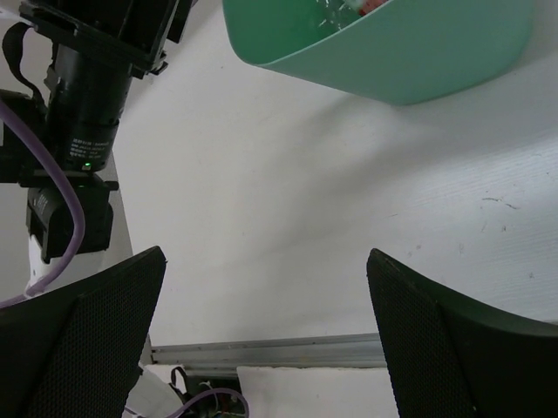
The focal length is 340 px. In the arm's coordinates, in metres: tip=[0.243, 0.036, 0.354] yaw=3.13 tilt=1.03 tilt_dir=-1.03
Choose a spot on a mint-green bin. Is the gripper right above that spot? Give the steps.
Mint-green bin: pixel (415, 51)
Spot straight below the gripper: (460, 214)
Offset right in the image ≈ 0.001 m
Offset up in the image ≈ 0.137 m
Image right, in the arm's axes = (cos(yaw), sin(yaw)) = (cos(3.13), sin(3.13)) = (-1.000, 0.012)
Image up, in the arm's axes = (-sin(yaw), cos(yaw)) = (-0.012, -1.000)
Move = offset right × image right + offset up × image up = 0.001 × (-1.000, 0.012) + 0.137 × (-0.012, -1.000) = (-0.003, -0.137) m
Goal = tip + move = (0.243, 0.036) + (-0.003, -0.137) = (0.240, -0.101) m
Length of the move = √((-0.003)² + (-0.137)²) = 0.137 m
Lined up (within 0.02 m)? 0.137 ≥ 0.02, so no
